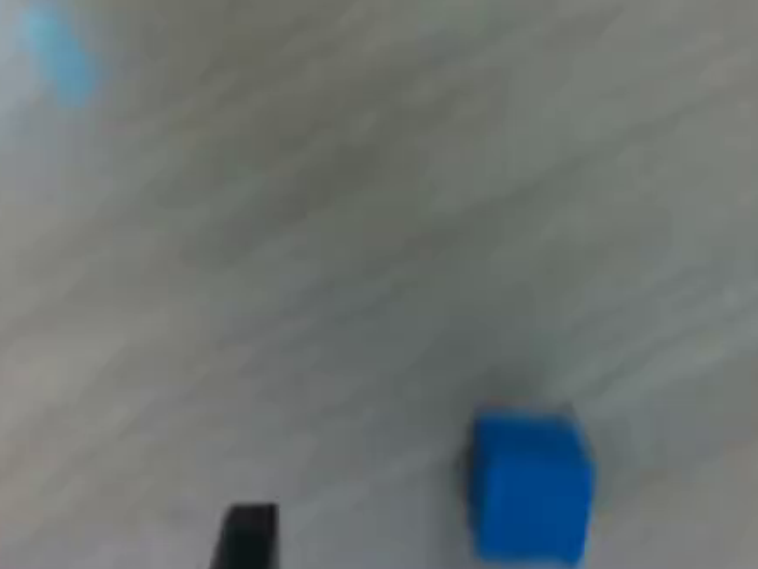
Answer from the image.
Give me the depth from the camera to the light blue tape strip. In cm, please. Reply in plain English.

From where the picture was taken, the light blue tape strip is about 25.6 centimeters away.

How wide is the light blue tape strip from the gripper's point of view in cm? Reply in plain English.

The real width of the light blue tape strip is roughly 1.2 centimeters.

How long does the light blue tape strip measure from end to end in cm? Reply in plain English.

Along its longest axis, the light blue tape strip measures 2.5 centimeters.

